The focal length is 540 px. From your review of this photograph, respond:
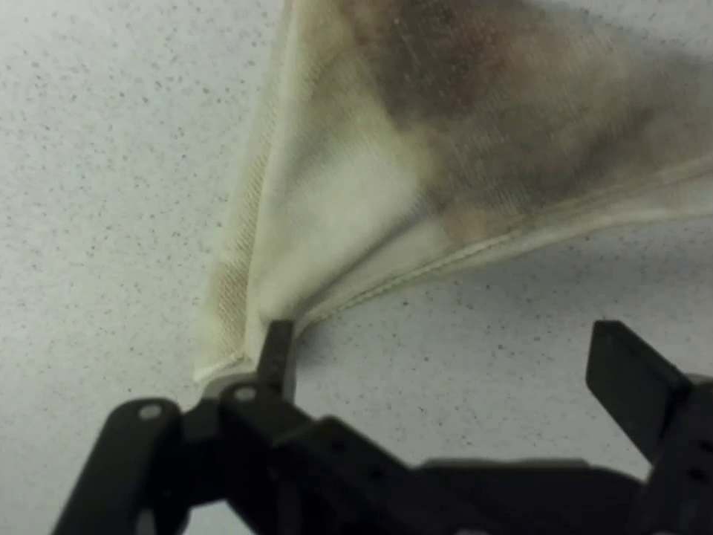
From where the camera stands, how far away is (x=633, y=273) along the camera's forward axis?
0.245m

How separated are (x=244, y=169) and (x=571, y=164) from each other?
13.2 centimetres

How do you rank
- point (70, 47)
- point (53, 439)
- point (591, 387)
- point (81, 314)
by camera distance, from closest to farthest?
point (591, 387), point (70, 47), point (81, 314), point (53, 439)

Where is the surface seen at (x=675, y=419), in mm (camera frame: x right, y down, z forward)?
(59, 28, 103)

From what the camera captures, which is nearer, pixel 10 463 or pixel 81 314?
pixel 81 314

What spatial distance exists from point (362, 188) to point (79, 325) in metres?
0.172

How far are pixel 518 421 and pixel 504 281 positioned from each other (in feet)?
0.290

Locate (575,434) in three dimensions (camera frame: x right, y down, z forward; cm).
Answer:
(11.6, 8.9, 29.5)

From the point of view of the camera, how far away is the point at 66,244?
0.259m

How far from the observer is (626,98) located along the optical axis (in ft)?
0.663

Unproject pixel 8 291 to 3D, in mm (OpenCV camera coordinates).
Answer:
(-181, 13, 276)

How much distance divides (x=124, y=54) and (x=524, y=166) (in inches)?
6.46

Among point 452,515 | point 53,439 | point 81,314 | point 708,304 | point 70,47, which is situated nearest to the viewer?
point 452,515

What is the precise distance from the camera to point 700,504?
79 mm

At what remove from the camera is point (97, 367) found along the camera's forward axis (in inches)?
11.63

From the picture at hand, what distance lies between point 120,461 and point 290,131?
151 mm

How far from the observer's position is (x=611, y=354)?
0.488 ft

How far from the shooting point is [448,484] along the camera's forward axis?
0.300 ft

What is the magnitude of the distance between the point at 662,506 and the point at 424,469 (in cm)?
3.7

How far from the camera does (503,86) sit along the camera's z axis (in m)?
0.203

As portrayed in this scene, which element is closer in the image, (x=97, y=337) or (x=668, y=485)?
(x=668, y=485)

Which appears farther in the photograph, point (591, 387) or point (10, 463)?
point (10, 463)

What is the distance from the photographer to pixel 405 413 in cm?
29.8
